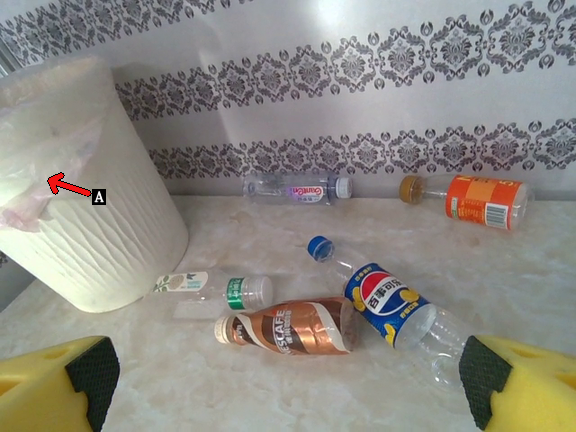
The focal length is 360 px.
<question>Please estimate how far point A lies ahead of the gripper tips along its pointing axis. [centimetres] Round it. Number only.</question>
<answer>29</answer>
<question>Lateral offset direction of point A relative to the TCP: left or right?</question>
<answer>left</answer>
